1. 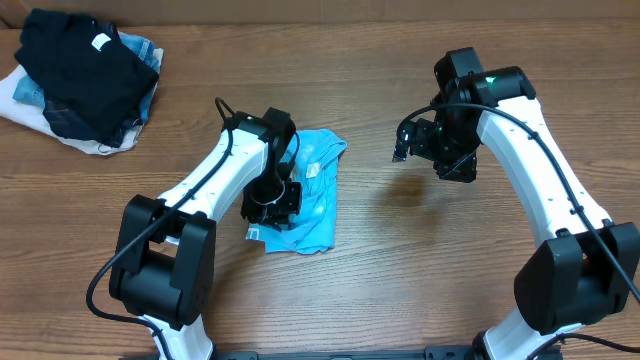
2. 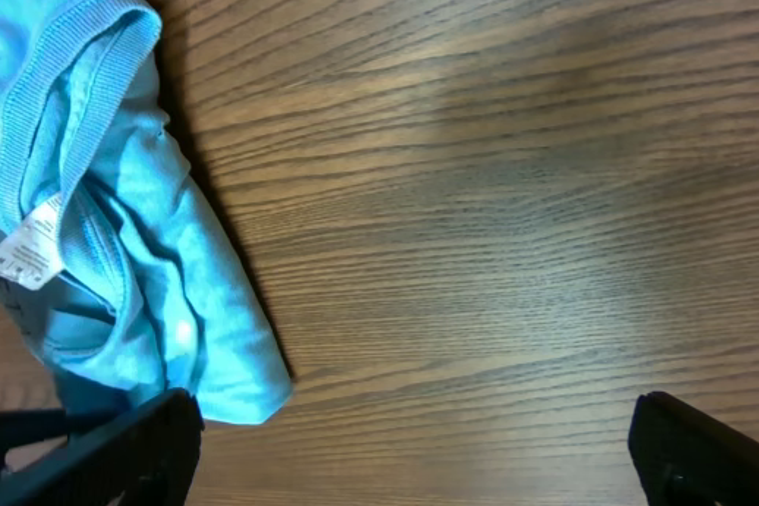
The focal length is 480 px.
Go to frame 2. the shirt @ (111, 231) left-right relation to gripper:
Left
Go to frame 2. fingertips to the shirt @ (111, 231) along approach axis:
12.9 cm
